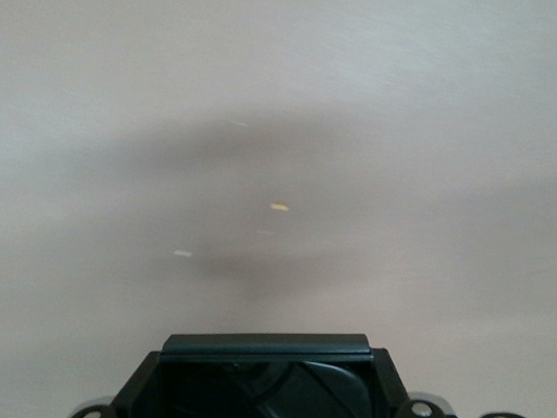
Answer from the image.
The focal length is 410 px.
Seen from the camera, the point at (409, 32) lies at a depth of 10.0 in.
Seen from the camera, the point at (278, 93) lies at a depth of 10.7 in.
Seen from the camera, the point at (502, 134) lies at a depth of 10.4 in.
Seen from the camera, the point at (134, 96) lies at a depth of 11.0 in.
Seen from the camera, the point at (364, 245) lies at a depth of 11.5 in.
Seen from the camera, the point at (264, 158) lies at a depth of 11.2 in.
